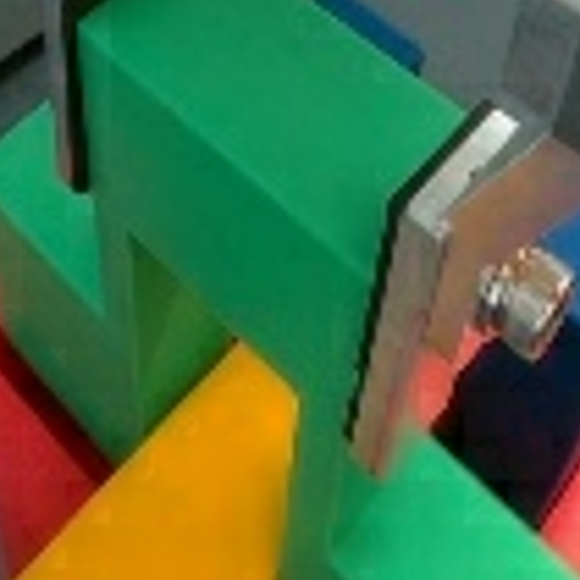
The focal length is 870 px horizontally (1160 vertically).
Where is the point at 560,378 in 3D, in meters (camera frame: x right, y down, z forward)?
(0.057, 0.015, 0.190)

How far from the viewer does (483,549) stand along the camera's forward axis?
0.165 metres

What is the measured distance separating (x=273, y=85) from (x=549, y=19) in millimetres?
53

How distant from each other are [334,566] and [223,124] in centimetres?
6.5

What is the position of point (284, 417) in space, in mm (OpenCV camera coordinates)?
(-1, 21, 194)

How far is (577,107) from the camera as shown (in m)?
0.097

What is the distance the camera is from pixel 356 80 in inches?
5.61

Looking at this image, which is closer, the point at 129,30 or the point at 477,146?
the point at 477,146

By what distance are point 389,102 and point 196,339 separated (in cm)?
7.4

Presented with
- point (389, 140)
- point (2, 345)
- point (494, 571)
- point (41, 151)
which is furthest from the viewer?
point (2, 345)

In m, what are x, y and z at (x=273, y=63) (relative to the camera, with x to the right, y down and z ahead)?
(-0.003, -0.027, 0.143)

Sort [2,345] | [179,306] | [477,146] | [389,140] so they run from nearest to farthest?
[477,146] < [389,140] < [179,306] < [2,345]

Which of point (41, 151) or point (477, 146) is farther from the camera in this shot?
point (41, 151)

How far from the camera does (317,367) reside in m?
0.137

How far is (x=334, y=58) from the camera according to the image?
145 mm

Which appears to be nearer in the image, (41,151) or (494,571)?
(494,571)

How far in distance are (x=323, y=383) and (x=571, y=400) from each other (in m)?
0.076

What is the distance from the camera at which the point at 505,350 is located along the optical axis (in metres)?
0.198

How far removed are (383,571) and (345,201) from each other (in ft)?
0.191

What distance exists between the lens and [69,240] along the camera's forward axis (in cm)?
19.7

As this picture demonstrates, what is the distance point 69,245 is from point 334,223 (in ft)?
0.294

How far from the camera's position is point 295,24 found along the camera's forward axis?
14.8 cm

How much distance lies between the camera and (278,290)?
135mm
